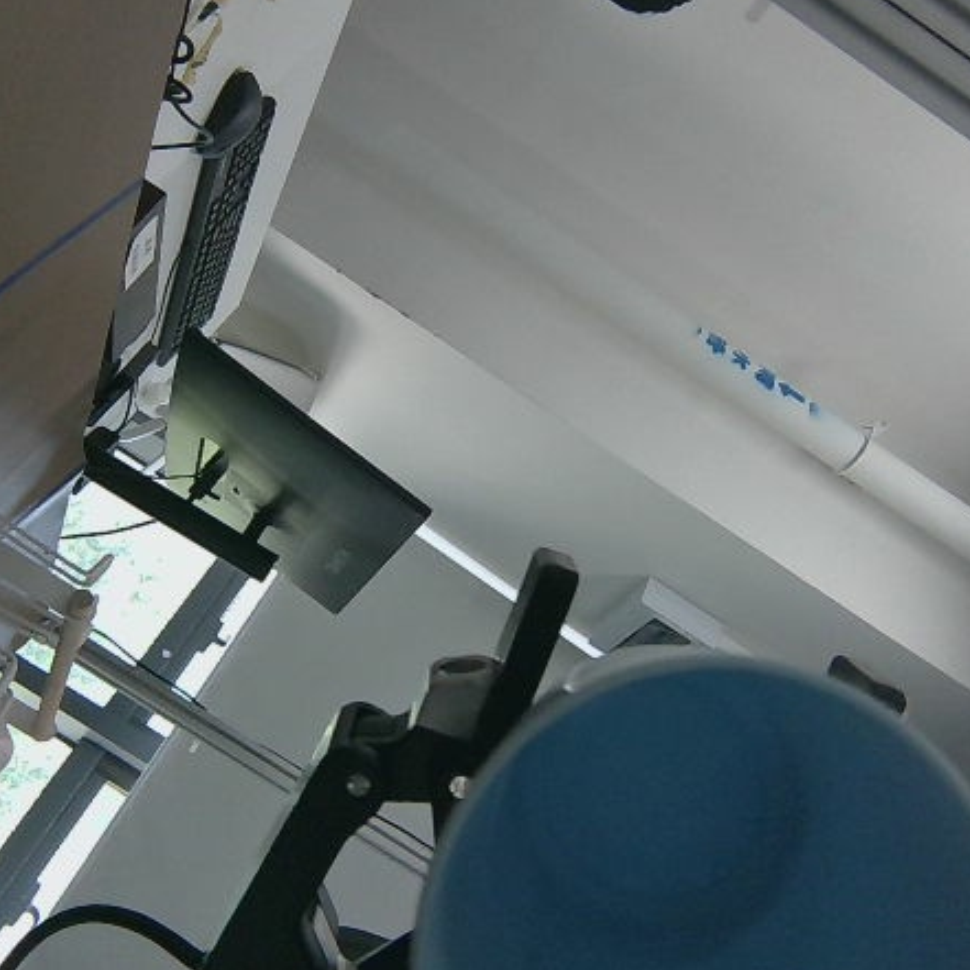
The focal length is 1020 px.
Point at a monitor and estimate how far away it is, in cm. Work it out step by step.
Location: (254, 463)
Opposite edges: (171, 400), (384, 563)
Apparent span = √((384 - 171)² + (563 - 400)²) = 268 px
True span ≈ 31.3 cm
Distance from the camera = focal length × true span / apparent span = 1020 × 31.3 / 268 = 119.1 cm
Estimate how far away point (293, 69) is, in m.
1.317
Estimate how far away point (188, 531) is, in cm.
124.5
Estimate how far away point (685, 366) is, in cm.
262.3
